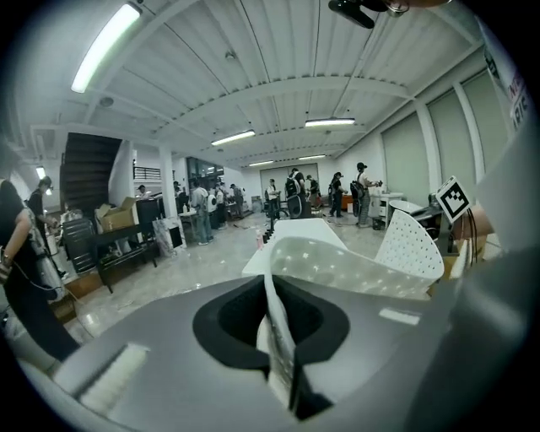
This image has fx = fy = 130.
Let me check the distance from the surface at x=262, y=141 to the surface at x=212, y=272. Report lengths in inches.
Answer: Estimated: 161.7 in.
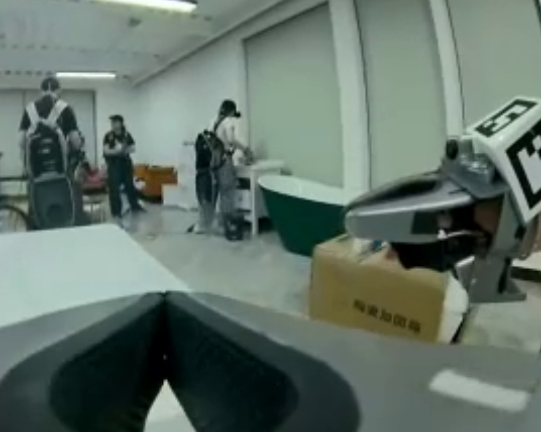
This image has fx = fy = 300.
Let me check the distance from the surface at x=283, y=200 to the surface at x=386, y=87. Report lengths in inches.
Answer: Estimated: 60.5 in.
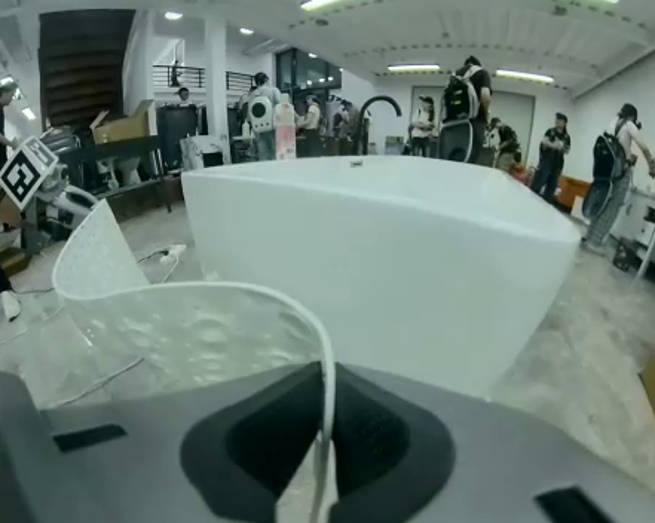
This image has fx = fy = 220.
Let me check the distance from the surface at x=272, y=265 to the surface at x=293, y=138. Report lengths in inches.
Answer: Estimated: 20.3 in.
